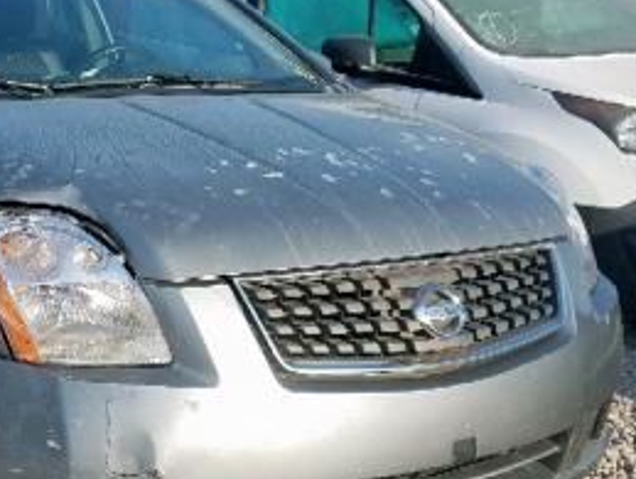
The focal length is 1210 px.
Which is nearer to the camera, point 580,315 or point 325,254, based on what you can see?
point 325,254

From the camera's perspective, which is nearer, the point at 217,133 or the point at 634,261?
the point at 217,133

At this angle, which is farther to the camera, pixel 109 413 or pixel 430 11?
pixel 430 11

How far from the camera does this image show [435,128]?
11.4ft

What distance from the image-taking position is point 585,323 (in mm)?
3039

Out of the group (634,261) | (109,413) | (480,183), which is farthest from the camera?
(634,261)

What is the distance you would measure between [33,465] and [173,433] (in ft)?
0.94

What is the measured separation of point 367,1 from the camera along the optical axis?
5675 millimetres

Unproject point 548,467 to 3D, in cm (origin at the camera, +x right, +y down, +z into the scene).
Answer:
(54, 54, 297)

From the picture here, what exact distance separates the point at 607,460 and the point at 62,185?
7.00ft

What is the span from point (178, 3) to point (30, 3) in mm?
569

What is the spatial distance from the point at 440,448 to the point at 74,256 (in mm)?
868

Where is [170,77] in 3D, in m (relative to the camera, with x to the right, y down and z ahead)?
(-0.44, -0.48, 3.57)

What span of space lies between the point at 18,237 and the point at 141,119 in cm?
72

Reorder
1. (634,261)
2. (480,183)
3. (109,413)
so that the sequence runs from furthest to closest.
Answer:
(634,261)
(480,183)
(109,413)

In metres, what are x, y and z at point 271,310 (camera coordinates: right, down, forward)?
(-0.10, 0.14, 2.48)

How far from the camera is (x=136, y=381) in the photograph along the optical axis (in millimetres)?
2350

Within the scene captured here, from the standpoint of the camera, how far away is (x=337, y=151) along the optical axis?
3.03m

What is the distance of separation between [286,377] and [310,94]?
147 cm

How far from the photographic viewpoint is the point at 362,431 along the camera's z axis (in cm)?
248

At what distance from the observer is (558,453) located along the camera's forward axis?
299 cm

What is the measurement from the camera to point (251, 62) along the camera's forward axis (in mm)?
3873

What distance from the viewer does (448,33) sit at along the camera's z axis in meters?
5.38
